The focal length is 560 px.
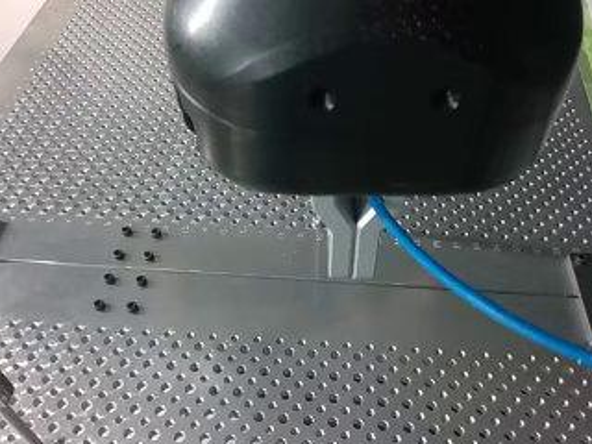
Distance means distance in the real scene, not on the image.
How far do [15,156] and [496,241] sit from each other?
54.3 centimetres

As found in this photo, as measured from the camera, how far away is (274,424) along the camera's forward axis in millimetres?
445

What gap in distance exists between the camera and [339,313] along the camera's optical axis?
51.4 centimetres

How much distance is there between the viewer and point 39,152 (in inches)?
26.16

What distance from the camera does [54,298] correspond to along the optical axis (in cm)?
52.7

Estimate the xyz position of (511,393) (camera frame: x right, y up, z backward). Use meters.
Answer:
(0.179, -0.143, -0.461)

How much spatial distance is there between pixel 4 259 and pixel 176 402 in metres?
0.239

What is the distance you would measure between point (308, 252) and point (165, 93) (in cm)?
32.1

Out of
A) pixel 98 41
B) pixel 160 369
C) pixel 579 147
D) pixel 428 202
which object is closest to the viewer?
pixel 160 369

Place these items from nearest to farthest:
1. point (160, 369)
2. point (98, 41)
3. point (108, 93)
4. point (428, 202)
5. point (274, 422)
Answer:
1. point (274, 422)
2. point (160, 369)
3. point (428, 202)
4. point (108, 93)
5. point (98, 41)

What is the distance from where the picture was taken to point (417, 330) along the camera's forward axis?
0.502 metres

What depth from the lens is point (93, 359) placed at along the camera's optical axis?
48.4 cm

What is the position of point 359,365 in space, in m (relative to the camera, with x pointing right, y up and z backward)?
(0.055, -0.123, -0.478)

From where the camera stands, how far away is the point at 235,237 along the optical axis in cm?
57.7

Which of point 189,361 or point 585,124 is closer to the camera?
point 189,361

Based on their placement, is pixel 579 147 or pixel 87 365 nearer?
pixel 87 365

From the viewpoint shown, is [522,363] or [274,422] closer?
[274,422]

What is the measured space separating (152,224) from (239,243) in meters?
0.095

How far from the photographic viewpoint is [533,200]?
0.610m

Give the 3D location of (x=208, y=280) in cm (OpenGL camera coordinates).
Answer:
(-8.4, -5.6, -54.0)

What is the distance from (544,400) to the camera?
45.8 cm

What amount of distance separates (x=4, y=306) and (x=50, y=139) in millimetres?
236

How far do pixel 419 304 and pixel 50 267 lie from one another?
13.98 inches
